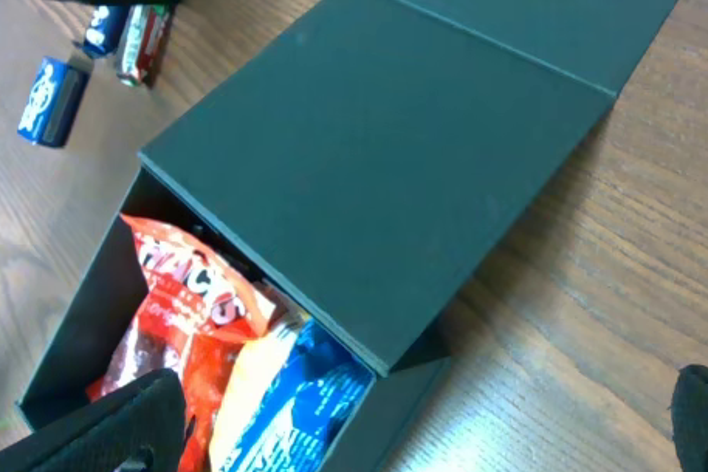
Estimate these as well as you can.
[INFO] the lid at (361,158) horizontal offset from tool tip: 0.033 meters left.
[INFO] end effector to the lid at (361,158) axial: 0.185 meters.
